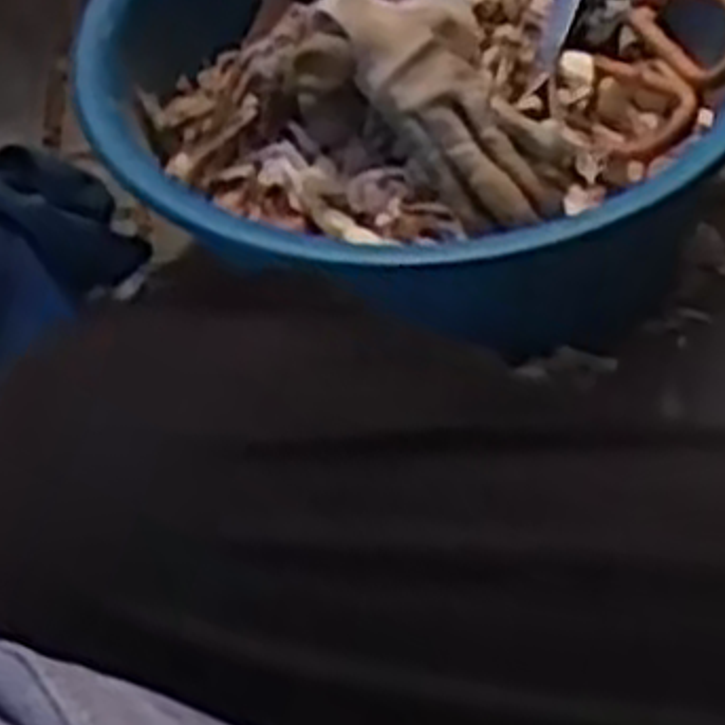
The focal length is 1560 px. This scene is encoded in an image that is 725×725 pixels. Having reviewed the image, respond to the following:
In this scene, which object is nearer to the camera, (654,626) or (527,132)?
(654,626)

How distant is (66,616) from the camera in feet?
0.896

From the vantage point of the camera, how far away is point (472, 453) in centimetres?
29.1

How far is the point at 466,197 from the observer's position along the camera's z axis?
686 millimetres

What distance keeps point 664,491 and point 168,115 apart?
20.77 inches

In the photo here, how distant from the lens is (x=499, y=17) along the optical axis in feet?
2.644

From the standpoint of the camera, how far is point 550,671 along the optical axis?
275 mm

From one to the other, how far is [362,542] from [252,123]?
494mm

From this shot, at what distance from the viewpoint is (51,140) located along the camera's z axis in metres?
0.905

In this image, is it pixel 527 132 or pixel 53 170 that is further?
pixel 53 170

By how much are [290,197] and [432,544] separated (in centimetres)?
47.1

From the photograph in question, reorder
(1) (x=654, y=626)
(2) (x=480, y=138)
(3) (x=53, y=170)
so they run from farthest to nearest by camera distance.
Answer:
1. (3) (x=53, y=170)
2. (2) (x=480, y=138)
3. (1) (x=654, y=626)

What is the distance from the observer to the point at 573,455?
0.971 feet

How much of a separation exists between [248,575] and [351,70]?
465 millimetres

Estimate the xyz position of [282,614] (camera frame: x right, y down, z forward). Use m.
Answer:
(-0.014, 0.044, 0.277)

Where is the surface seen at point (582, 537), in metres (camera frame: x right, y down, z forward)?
(0.040, 0.032, 0.283)

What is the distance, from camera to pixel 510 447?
0.294 metres

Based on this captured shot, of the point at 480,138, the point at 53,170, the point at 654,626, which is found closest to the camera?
the point at 654,626

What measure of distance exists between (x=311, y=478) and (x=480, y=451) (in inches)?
1.29

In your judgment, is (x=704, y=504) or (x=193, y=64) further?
(x=193, y=64)

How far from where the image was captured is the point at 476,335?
70.2cm

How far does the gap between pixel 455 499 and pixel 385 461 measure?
15mm

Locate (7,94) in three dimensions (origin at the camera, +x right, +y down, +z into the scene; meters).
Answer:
(-0.205, -0.156, 0.909)
